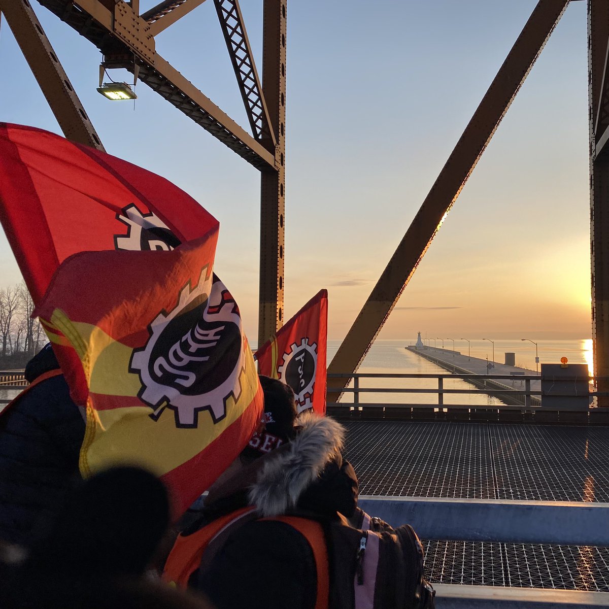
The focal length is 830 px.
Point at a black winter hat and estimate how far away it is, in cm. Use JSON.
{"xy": [274, 418], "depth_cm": 282.8}
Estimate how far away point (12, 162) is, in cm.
270.6
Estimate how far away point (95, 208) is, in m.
2.795
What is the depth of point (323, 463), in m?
2.677
